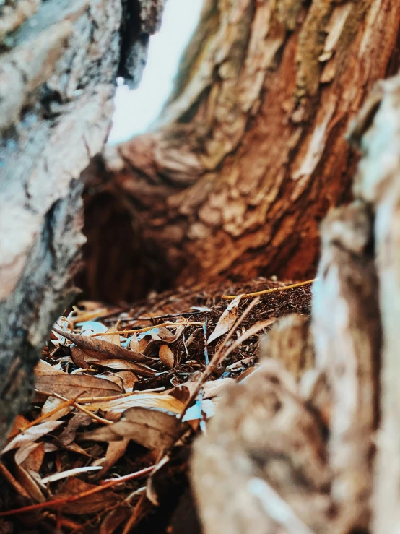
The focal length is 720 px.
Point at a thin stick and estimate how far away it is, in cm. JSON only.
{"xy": [216, 358], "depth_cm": 40.8}
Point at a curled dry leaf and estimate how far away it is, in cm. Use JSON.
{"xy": [143, 428], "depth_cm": 38.7}
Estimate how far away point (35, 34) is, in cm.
40.8
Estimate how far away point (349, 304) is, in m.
0.30
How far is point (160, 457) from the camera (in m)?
0.38
